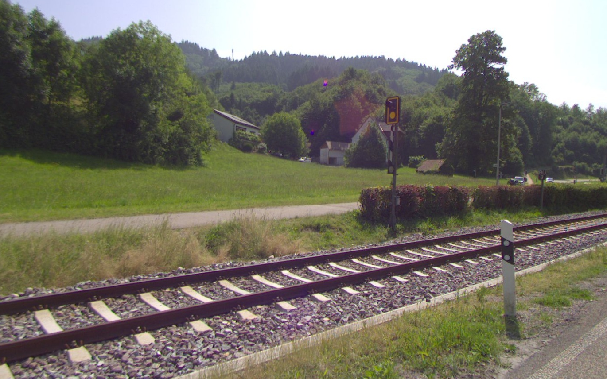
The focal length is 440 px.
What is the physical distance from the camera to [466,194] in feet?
60.7

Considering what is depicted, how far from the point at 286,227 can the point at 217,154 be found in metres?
62.1

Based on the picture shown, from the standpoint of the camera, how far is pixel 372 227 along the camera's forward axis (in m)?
14.0

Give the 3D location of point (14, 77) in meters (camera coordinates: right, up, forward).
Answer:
(-26.44, 9.87, 39.53)

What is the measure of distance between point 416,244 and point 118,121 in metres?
43.9

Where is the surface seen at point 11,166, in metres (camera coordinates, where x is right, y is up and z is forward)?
(-23.23, 1.77, 34.55)

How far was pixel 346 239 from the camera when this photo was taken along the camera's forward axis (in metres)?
12.9

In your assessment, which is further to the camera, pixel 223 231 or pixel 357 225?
pixel 357 225

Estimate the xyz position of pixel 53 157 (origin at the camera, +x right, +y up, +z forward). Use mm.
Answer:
(-23350, 2839, 40650)

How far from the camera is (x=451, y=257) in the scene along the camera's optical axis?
9.25 meters

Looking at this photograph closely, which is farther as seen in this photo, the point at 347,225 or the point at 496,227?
the point at 496,227

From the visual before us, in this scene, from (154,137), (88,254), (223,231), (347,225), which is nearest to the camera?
(88,254)

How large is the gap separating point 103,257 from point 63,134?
135 feet

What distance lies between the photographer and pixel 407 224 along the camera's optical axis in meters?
15.1

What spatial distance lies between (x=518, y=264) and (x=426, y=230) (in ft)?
17.0

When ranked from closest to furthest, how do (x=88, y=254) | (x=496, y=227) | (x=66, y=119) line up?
(x=88, y=254) → (x=496, y=227) → (x=66, y=119)

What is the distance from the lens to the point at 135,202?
18466mm

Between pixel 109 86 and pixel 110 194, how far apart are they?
32464 mm

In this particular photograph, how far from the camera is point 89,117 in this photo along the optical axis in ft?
158

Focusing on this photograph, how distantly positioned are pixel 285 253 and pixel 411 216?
733cm

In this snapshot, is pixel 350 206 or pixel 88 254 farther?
pixel 350 206

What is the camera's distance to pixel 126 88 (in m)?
45.3

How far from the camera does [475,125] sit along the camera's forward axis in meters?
79.0
